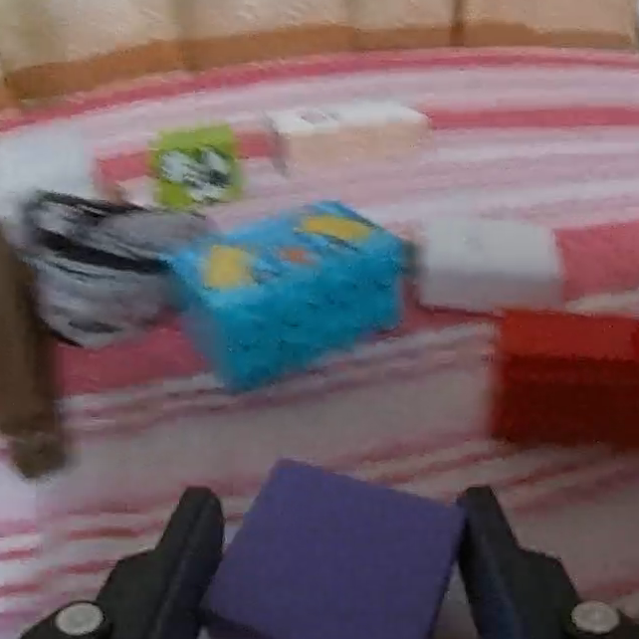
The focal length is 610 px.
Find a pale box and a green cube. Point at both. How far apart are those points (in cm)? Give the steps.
Pale box: pixel (350, 136), depth ≈ 29.6 cm
Green cube: pixel (196, 166), depth ≈ 26.8 cm
Offset in the image plane ≈ 7.6 cm
Depth offset = 29.6 - 26.8 = 2.8 cm
Distance = √(offset in the image plane² + depth offset²) = √(7.6² + 2.8²) = 8.1 cm
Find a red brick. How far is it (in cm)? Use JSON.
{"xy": [604, 377], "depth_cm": 14.0}
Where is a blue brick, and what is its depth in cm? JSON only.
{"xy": [296, 291], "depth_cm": 17.2}
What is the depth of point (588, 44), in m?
0.585
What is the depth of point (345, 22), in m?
0.505
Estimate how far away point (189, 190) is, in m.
0.274
